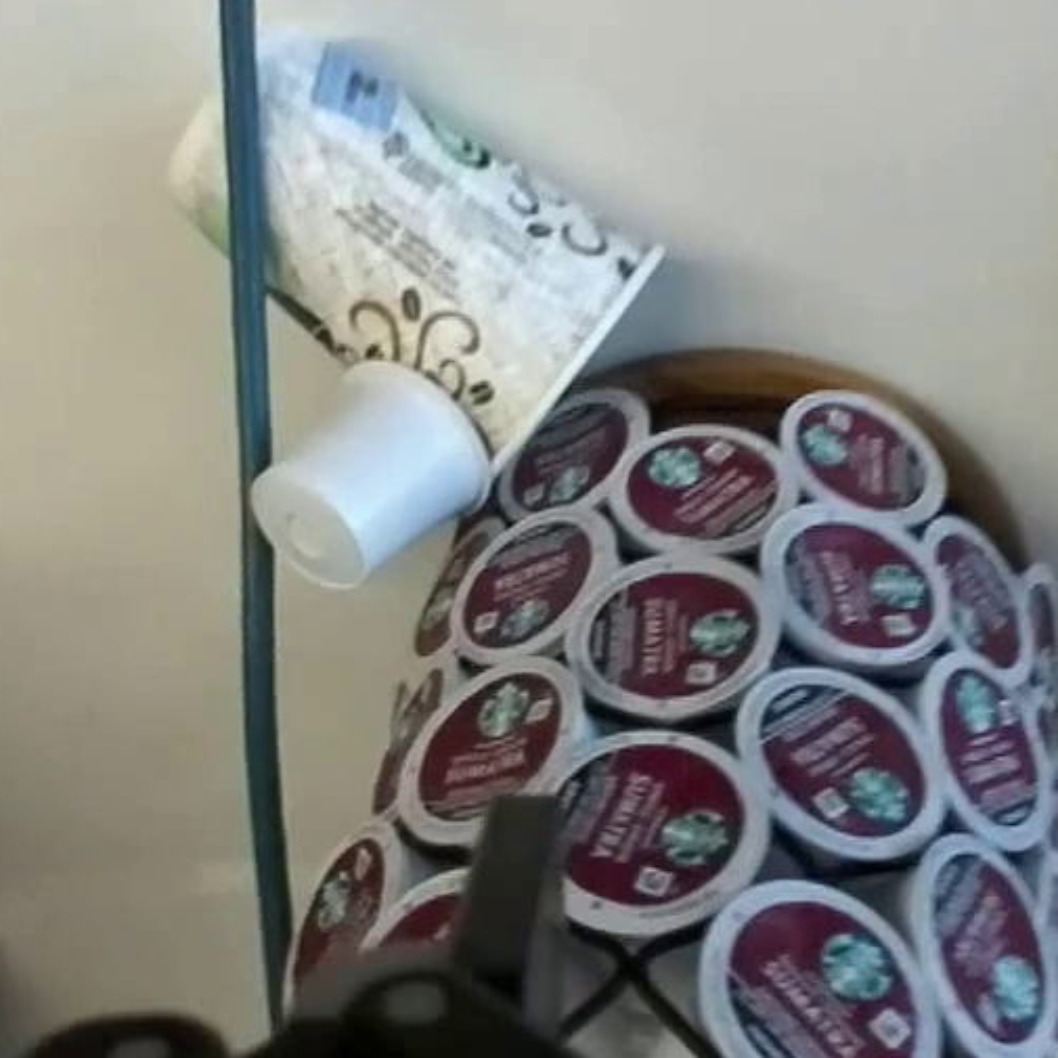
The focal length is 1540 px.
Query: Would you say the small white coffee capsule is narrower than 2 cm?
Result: No.
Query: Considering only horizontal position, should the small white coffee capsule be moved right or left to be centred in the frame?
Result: right
